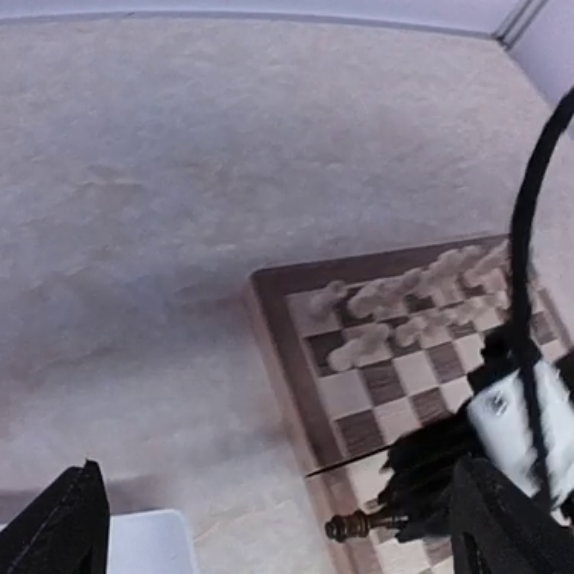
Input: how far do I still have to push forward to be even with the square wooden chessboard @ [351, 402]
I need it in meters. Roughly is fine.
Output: approximately 0.19 metres
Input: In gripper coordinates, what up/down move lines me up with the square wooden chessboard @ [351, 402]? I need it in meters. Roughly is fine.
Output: down by 0.17 metres
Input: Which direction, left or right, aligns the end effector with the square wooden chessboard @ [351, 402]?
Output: right
